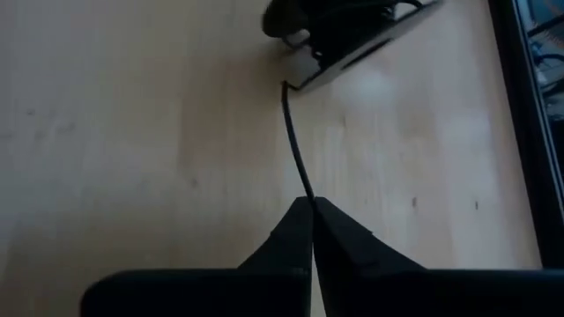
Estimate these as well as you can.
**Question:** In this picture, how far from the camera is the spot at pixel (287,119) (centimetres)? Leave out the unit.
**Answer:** 13.6

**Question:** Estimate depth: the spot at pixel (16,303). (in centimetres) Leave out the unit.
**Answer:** 7.7

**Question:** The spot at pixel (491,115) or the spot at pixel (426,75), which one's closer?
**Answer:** spot at pixel (426,75)

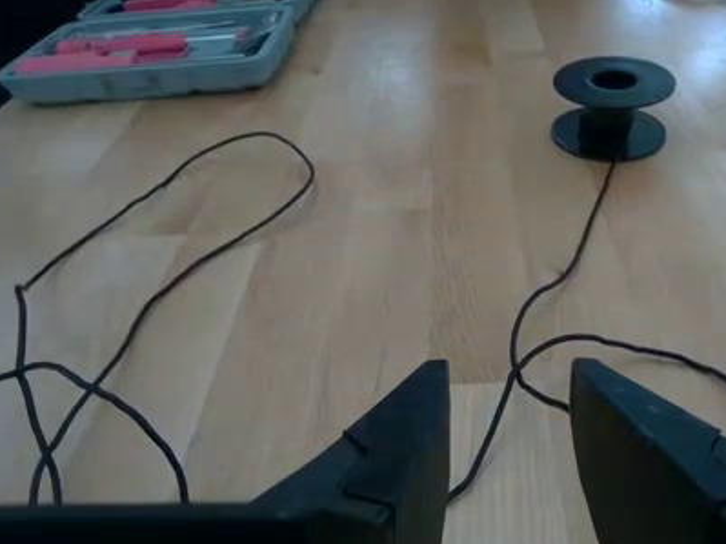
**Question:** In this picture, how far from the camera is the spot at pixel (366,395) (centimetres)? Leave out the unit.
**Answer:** 22.4

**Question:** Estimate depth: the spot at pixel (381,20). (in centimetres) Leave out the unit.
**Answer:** 53.5

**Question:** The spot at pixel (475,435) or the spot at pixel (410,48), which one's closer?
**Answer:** spot at pixel (475,435)

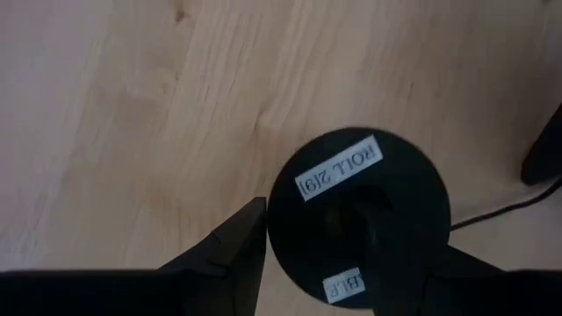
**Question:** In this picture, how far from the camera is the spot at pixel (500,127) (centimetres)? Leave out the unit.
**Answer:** 13.9

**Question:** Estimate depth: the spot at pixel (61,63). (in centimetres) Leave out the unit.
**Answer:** 14.6

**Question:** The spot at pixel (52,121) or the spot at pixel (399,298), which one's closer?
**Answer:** spot at pixel (399,298)

